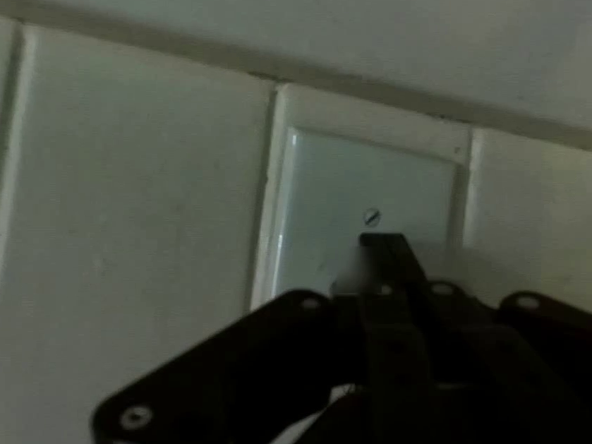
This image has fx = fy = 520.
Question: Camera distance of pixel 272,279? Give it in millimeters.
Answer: 179 mm or so.

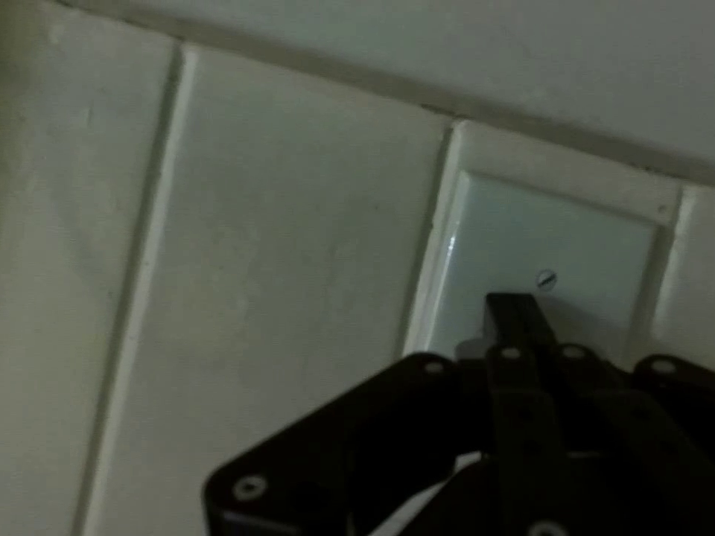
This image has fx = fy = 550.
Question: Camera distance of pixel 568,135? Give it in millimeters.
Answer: 161 mm or so.

